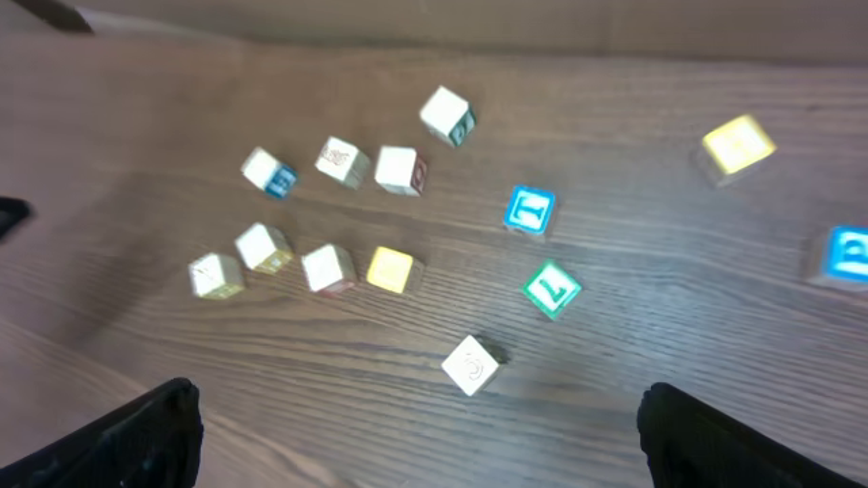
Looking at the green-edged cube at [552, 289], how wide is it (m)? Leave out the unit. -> 0.028
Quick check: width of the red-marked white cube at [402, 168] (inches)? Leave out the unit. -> 1.6
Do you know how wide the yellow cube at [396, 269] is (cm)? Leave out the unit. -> 3.9
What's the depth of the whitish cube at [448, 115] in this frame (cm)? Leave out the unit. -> 34.7
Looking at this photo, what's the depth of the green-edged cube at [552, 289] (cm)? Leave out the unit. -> 29.3
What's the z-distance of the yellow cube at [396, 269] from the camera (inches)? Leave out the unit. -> 13.1
